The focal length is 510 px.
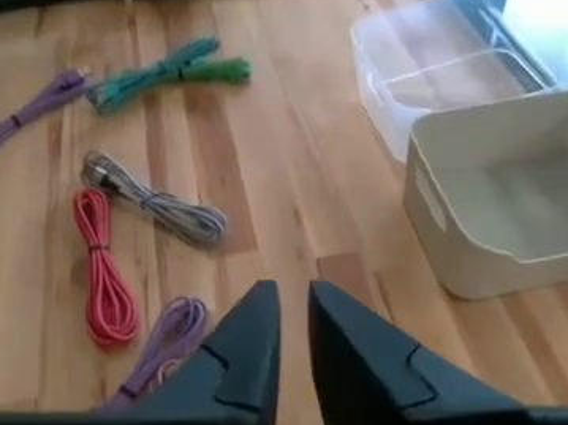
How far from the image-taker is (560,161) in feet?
1.613

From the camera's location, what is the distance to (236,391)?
0.202ft

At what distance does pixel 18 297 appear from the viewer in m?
0.409

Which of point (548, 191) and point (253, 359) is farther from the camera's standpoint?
point (548, 191)

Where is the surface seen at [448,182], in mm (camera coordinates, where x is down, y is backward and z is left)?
(-28, -482, -150)

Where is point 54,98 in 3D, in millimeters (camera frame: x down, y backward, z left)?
(-126, -548, 254)

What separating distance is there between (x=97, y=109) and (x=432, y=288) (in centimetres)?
38.1

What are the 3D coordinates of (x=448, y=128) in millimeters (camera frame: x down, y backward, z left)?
(-71, -441, -138)

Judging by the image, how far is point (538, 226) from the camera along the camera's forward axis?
0.449 meters

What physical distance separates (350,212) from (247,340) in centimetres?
39.5

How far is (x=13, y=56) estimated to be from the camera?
1.996 ft

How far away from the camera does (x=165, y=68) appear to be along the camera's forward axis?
564mm

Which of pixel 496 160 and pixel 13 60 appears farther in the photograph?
pixel 13 60

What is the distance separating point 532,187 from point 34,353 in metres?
0.446

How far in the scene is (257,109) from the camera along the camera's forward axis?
1.796 ft

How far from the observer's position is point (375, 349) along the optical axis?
0.242 ft

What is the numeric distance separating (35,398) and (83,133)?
27.7 cm

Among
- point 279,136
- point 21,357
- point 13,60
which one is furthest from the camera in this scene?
point 13,60

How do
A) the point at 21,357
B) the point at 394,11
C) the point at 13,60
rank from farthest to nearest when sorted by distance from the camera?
the point at 394,11
the point at 13,60
the point at 21,357

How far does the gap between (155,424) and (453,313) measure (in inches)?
15.84

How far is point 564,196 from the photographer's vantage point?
0.470 meters

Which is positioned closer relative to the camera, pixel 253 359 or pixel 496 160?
pixel 253 359

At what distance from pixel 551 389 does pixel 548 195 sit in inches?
7.01
